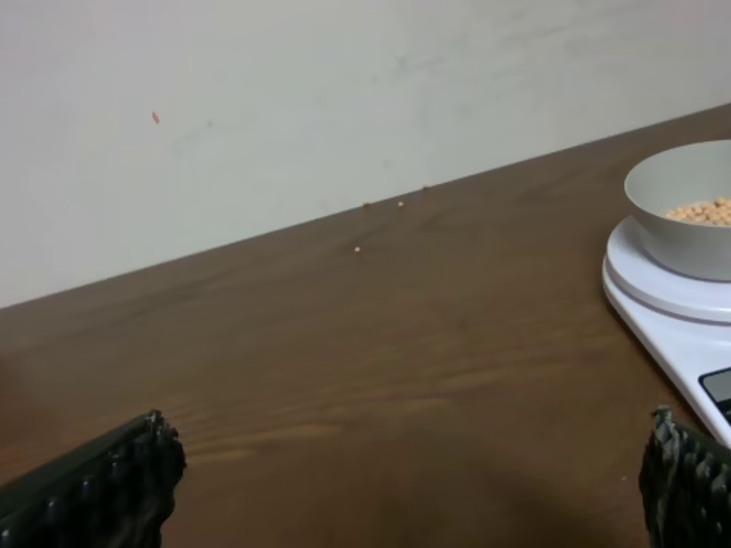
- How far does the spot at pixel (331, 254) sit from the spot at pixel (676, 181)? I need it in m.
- ~0.331 metres
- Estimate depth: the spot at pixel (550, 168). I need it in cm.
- ~55.6 centimetres
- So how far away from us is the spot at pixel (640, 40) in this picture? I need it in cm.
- ~52.6 centimetres
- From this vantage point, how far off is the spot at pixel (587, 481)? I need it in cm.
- ~24.0 centimetres
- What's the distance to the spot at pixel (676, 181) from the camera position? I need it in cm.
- ~33.0 centimetres
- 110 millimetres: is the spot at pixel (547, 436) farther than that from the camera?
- Yes
